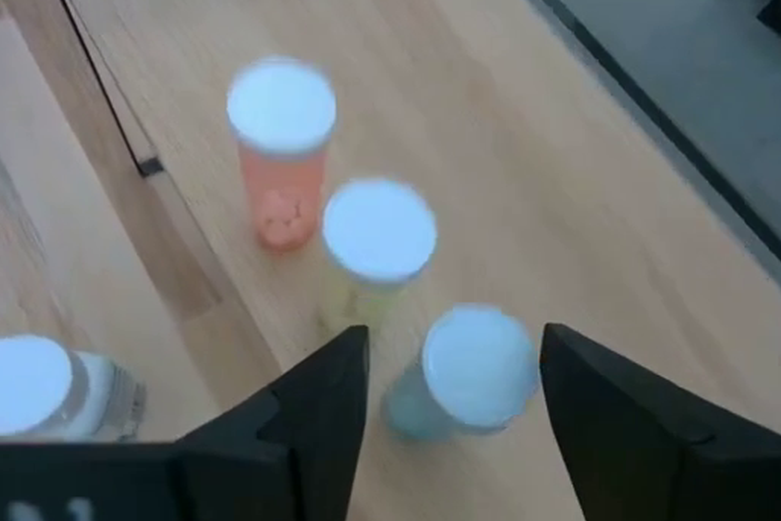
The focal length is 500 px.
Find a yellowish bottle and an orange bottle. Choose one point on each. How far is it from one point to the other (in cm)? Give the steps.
Yellowish bottle: pixel (373, 248), depth ≈ 11.2 cm
Orange bottle: pixel (280, 158), depth ≈ 12.2 cm
Gap in the image plane ≈ 3.3 cm
Depth gap = 12.2 - 11.2 = 1.0 cm
Total distance = √(gap in the image plane² + depth gap²) = √(3.3² + 1.0²) = 3.4 cm
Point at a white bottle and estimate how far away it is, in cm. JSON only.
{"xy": [31, 389], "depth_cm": 19.3}
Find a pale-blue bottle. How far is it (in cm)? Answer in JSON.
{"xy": [473, 371], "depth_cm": 9.9}
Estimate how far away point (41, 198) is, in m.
0.309
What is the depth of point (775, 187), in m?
1.587
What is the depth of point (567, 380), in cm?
9.1
